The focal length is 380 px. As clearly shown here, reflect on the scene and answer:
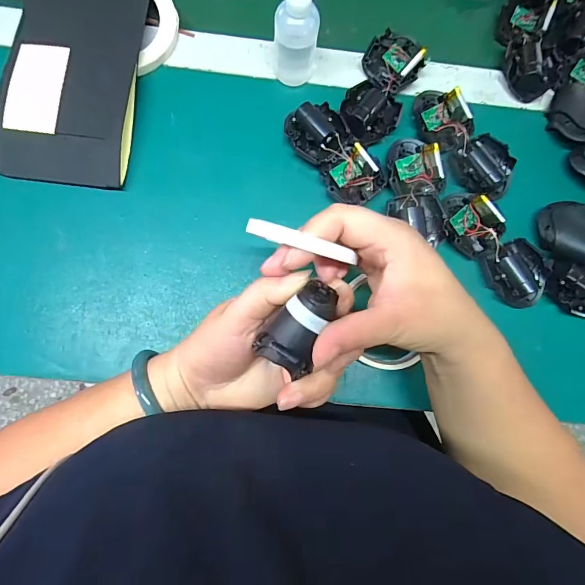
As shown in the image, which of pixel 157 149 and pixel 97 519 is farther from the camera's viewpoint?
pixel 157 149

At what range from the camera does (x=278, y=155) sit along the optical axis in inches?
14.41

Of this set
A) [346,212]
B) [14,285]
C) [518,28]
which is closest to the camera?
[346,212]

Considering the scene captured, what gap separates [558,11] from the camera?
0.387 meters

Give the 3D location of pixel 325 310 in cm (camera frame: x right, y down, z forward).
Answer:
(1.8, 1.0, 21.1)

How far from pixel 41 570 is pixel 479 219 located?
0.382 metres

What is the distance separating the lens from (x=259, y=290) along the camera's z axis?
0.767 feet

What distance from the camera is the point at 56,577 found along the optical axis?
0.135 meters

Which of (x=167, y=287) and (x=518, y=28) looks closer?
(x=167, y=287)

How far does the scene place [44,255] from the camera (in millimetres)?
346

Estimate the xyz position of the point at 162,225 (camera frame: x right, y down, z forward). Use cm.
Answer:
(-11.8, -6.1, 34.7)

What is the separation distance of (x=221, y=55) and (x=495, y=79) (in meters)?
0.271

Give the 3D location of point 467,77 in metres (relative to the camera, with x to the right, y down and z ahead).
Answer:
(0.174, -0.214, 0.384)

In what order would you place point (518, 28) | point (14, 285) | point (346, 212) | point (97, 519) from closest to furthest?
point (97, 519) < point (346, 212) < point (14, 285) < point (518, 28)

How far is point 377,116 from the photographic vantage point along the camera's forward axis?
1.168ft

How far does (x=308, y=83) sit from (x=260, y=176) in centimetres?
10.4

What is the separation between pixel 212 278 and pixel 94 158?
148mm

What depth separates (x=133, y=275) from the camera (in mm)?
340

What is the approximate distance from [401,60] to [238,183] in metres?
0.198

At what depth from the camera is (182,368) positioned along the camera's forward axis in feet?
0.841

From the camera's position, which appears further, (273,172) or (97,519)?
(273,172)

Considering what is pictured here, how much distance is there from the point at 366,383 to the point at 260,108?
0.278 m

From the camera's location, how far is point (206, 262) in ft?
1.140
